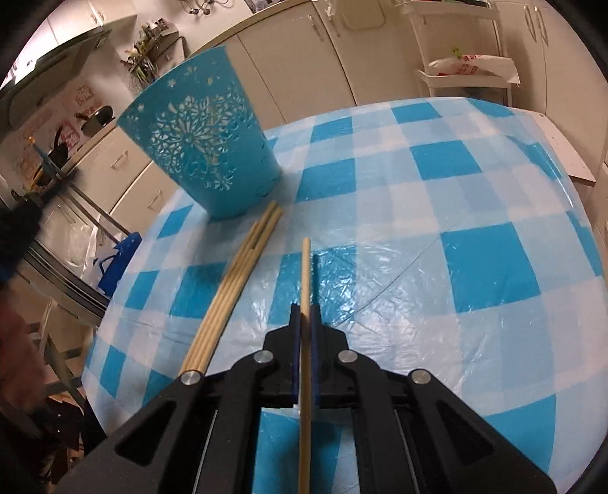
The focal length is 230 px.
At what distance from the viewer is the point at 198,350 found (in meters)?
0.149

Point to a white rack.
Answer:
(469,81)

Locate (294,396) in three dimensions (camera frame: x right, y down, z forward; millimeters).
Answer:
(-4, 46, 65)

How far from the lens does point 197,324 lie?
0.550 ft

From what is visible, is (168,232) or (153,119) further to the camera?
(168,232)

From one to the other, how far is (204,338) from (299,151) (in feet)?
0.762

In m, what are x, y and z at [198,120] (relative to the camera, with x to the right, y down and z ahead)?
(-0.086, -0.107, 0.151)

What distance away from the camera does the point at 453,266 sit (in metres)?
0.116

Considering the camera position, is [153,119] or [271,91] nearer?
[153,119]

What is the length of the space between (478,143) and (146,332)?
0.377m

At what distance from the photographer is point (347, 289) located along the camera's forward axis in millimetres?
138

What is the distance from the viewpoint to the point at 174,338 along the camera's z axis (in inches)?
6.61

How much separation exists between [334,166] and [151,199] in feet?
4.223

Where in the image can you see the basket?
[205, 141]

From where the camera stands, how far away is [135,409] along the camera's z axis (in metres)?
0.131

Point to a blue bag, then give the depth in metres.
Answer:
[114, 262], 0.547 metres

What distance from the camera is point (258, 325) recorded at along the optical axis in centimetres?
14.7

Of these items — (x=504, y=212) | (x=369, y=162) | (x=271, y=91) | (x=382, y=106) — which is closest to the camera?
(x=504, y=212)

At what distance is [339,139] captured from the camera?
0.252 meters

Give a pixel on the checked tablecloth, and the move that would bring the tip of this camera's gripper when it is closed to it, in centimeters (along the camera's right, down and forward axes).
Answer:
[456,236], offset (9.4, -4.8, -0.4)

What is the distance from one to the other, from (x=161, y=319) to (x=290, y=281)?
138 mm
